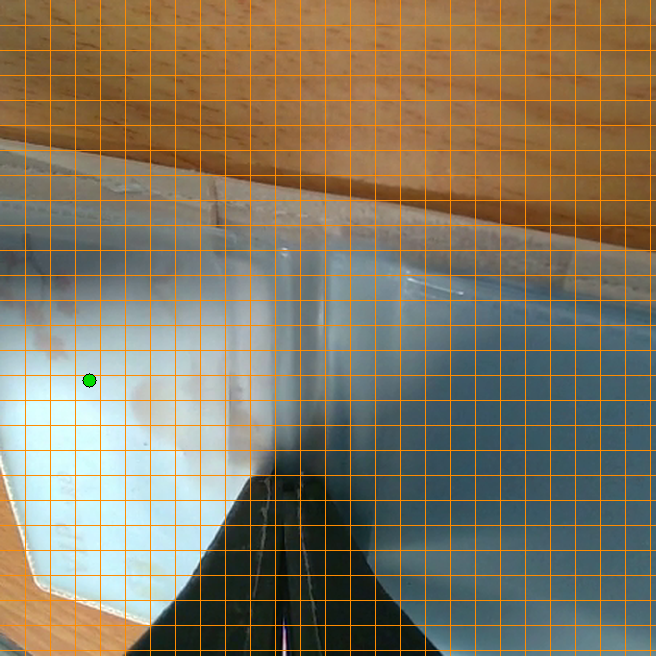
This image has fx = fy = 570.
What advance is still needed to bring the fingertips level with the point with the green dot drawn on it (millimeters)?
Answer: 10
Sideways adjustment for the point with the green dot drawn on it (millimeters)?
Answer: left 33
